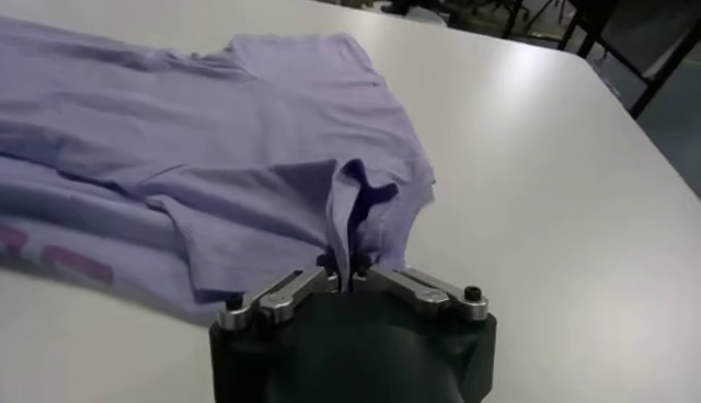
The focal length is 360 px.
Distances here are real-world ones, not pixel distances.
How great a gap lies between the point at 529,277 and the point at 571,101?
0.818 ft

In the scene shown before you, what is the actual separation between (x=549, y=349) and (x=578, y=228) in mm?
108

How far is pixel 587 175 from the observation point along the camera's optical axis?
30.3cm

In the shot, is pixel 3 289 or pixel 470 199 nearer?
pixel 3 289

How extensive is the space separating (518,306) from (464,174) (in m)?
0.107

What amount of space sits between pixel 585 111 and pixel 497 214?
0.206 m

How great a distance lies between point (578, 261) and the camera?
24.1cm

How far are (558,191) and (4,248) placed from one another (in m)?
0.381

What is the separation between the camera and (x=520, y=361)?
18.8 cm

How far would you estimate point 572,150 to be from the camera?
323mm

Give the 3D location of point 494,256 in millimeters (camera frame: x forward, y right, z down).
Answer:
(232, 90, 33)

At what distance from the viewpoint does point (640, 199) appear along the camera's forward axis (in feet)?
0.960

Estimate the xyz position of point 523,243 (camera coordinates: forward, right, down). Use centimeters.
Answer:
(24.3, 11.3, 2.6)

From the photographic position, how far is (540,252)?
0.241m

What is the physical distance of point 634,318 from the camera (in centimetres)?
21.6

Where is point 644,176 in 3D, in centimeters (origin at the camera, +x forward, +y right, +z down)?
(31.4, 25.4, -2.5)

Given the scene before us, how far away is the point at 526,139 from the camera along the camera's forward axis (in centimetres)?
32.2

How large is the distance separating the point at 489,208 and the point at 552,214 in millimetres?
51

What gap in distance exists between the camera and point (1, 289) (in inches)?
6.65
